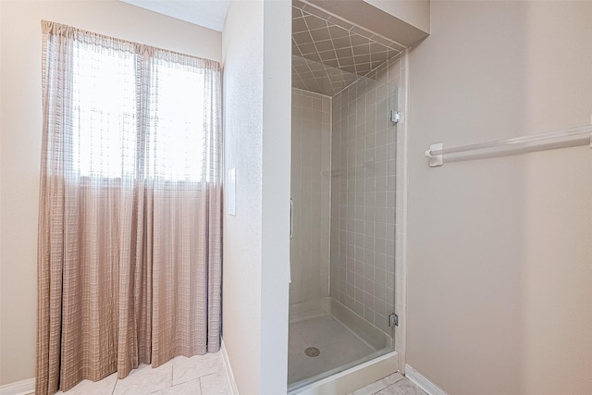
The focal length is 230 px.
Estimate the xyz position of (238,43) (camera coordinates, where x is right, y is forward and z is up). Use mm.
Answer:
(-330, 1294, 878)

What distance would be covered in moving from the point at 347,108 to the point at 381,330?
183cm

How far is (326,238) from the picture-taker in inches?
84.7

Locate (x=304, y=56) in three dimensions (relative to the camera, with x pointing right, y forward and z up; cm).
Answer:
(7, 177, 110)

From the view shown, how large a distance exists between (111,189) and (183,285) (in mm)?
827

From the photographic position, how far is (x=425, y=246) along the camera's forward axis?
146cm

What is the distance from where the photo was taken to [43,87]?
1335 mm

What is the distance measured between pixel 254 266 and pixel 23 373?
165cm

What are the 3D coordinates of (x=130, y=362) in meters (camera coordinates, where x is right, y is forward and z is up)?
(-1.11, 1.53, -1.11)

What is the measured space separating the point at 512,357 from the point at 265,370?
1133mm

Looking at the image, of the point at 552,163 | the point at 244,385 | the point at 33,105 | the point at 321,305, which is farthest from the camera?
the point at 321,305

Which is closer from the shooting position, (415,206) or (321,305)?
(415,206)

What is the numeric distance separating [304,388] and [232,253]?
856mm

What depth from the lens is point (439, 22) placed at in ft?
4.46

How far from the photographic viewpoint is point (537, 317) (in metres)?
0.97

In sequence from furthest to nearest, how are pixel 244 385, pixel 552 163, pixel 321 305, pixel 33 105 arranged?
pixel 321 305 > pixel 33 105 > pixel 244 385 > pixel 552 163

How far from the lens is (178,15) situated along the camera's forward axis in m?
1.69

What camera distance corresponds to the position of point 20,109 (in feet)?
4.33

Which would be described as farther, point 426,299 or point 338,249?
point 338,249

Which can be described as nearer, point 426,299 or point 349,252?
point 426,299

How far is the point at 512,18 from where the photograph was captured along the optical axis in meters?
1.05

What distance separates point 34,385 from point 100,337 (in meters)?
0.39

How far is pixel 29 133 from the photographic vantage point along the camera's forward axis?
52.7 inches
